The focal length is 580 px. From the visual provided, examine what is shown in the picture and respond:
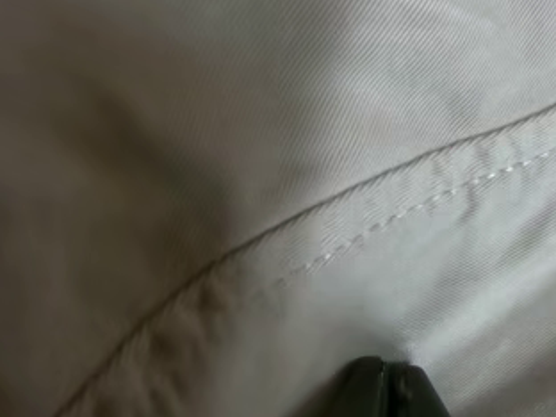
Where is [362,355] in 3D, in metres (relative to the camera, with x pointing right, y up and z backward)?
(0.016, -0.026, -0.104)

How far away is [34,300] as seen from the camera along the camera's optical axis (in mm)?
92

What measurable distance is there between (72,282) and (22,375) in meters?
0.014

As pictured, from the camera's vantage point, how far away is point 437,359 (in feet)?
0.367

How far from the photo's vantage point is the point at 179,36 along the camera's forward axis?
0.088 metres

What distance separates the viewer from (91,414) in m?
0.095

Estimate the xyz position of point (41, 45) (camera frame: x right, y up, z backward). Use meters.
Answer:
(-0.032, 0.023, -0.087)

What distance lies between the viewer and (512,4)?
99 mm

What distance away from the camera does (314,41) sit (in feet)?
0.294

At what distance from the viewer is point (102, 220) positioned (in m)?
0.094

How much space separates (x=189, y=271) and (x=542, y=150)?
0.225 feet

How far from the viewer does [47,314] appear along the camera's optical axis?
0.092 m

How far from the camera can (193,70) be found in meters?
0.088

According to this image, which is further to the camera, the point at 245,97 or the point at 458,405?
the point at 458,405

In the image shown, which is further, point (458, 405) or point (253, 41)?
point (458, 405)

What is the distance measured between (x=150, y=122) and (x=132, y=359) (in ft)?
0.118

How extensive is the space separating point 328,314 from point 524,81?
57 millimetres

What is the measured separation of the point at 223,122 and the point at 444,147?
0.040m

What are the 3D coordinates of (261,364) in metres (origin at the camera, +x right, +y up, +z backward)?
(-0.002, -0.025, -0.097)

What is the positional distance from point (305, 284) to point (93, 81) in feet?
0.145
